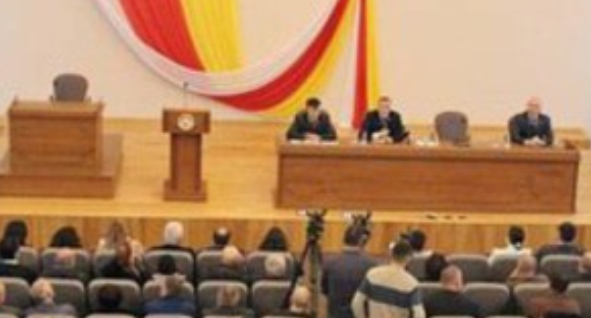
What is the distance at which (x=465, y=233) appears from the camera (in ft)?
44.4

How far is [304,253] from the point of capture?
1212 centimetres

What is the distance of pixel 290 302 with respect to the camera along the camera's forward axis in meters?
10.0

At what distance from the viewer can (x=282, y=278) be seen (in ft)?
34.2

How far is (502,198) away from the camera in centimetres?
1384

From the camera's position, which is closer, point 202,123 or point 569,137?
point 202,123

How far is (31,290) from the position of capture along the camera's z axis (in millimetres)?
9874

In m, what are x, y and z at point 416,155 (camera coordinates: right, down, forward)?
(1.25, -0.03, 13.70)

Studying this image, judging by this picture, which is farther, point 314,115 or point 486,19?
point 486,19

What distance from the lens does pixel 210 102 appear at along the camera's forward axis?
1730 cm

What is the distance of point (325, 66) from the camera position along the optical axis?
1719cm

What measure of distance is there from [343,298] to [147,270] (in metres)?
1.72

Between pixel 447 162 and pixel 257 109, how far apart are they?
4180 mm

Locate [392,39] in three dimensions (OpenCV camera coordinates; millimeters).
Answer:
(1244, -1531, 17132)

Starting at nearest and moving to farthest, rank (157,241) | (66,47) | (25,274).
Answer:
1. (25,274)
2. (157,241)
3. (66,47)

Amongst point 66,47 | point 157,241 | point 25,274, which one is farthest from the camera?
point 66,47

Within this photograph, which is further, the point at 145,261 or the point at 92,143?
the point at 92,143

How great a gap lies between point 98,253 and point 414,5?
7487 millimetres

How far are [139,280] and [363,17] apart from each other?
732 centimetres

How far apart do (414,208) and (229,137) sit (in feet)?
12.0

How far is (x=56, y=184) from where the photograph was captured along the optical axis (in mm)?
13663

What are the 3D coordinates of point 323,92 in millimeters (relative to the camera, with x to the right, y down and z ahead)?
(359, -859, 17327)

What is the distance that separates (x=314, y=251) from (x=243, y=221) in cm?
111
